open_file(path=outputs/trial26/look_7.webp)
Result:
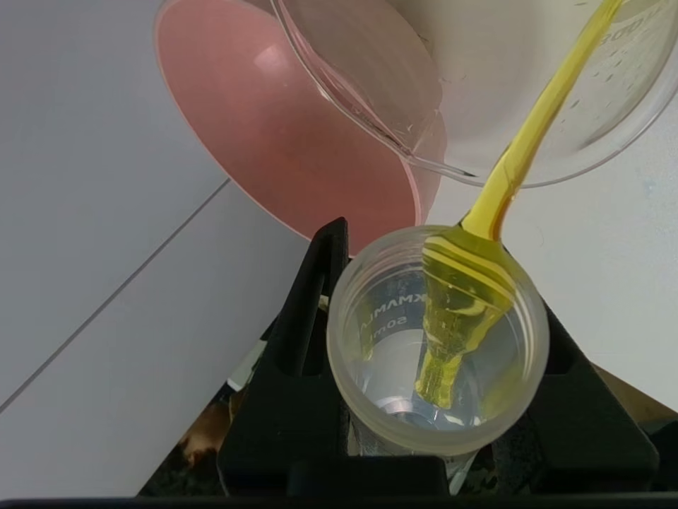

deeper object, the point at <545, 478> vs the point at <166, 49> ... the point at <166, 49>
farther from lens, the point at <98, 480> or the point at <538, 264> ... the point at <98, 480>
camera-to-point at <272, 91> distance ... 25.9 cm
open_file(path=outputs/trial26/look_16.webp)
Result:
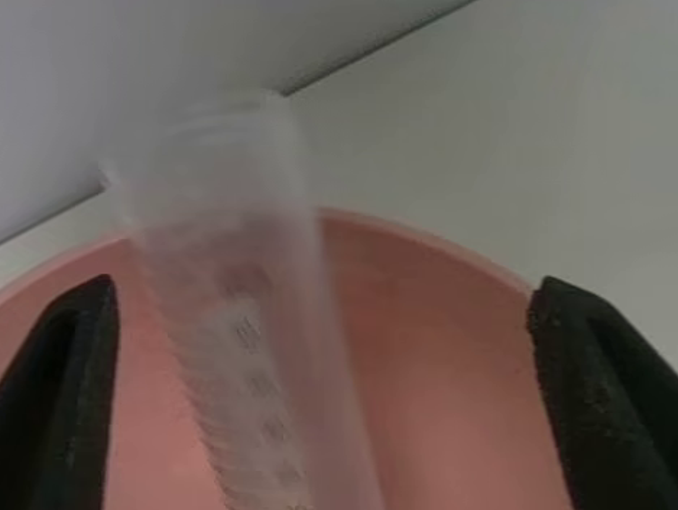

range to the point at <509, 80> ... 29.2 cm
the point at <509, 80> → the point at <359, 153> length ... 5.3 cm
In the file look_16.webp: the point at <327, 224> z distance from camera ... 17.8 cm
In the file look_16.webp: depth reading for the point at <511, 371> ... 17.9 cm
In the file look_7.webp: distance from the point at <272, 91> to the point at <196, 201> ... 18.3 cm
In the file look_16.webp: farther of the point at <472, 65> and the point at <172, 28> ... the point at <472, 65>
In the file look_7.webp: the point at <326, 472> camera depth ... 6.2 cm
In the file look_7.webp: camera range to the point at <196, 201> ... 41.3 cm
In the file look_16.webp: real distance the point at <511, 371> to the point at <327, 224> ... 4.5 cm
